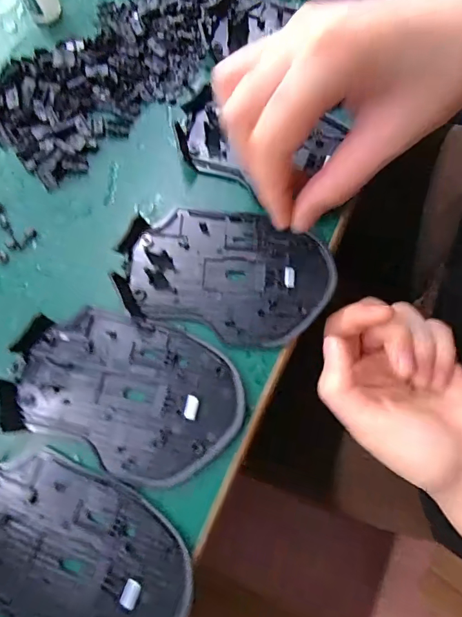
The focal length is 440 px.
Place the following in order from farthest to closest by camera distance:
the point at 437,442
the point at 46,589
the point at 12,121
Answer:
the point at 12,121
the point at 437,442
the point at 46,589

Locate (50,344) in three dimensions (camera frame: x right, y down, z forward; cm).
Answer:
(-9.3, 1.8, 23.3)

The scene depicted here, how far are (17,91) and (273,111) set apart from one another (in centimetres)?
18.8

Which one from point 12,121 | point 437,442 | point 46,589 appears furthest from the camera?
point 12,121

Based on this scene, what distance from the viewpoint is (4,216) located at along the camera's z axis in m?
0.255

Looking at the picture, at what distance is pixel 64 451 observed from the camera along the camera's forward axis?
0.223m

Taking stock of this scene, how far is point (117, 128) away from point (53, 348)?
138 millimetres

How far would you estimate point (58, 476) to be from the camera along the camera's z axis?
0.720 feet

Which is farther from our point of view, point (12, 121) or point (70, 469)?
point (12, 121)

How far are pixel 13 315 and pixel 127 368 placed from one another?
0.069m

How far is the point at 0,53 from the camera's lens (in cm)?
28.1

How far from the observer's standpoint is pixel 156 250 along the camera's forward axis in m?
0.245

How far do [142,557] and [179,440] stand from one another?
0.052 meters

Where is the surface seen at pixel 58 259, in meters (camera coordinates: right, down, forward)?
(-0.097, -0.028, 0.248)

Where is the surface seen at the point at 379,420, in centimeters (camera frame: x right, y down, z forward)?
(7.7, 5.7, 22.9)

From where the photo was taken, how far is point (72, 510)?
21.6 cm

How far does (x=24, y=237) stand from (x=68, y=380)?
0.087m

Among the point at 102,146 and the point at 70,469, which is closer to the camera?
the point at 70,469

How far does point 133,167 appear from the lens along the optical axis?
0.861 feet

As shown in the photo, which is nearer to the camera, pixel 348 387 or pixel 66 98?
pixel 348 387

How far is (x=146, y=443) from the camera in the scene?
0.730ft

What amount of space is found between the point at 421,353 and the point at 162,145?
0.195m

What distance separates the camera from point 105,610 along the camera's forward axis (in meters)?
0.205
